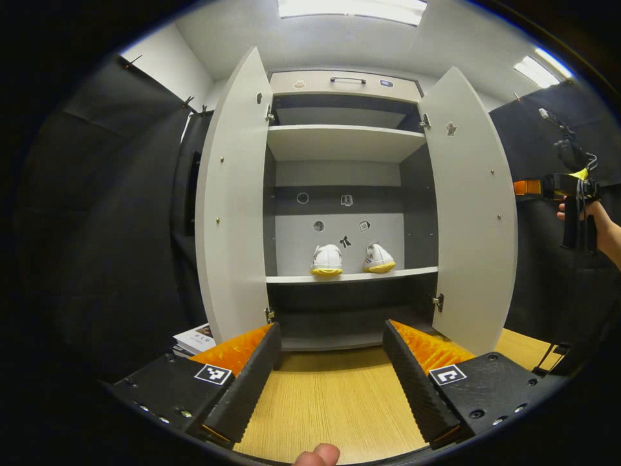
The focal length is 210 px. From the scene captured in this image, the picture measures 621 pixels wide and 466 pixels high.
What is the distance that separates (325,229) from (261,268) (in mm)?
358

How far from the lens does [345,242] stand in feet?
2.50

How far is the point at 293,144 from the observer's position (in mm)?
615

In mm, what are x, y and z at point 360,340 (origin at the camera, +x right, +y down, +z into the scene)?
(123, 321, 465)

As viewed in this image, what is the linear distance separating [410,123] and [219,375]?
0.82m

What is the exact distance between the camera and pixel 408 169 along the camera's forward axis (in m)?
0.65

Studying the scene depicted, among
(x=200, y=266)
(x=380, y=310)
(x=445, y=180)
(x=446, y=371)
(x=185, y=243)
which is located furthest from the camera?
(x=185, y=243)

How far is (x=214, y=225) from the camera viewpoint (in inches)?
10.34

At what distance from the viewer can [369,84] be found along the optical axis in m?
0.51

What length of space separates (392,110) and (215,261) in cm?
75.4

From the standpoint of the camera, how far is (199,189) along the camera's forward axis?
238 mm

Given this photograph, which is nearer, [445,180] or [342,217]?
[445,180]

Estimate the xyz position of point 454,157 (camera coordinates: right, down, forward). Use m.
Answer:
(0.333, -0.208, 0.372)

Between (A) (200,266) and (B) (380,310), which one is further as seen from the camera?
(B) (380,310)

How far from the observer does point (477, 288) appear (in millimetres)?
304

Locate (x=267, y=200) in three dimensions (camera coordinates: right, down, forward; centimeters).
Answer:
(-13.8, -11.4, 63.8)

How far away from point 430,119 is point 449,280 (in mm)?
517

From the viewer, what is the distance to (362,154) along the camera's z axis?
682 millimetres

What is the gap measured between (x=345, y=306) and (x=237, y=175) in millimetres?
630

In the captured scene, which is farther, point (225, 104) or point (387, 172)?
point (387, 172)

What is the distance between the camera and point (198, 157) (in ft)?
3.09

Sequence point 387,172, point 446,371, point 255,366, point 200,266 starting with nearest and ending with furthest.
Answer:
point 446,371 < point 255,366 < point 200,266 < point 387,172

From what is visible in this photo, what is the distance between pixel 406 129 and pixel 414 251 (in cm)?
50.6
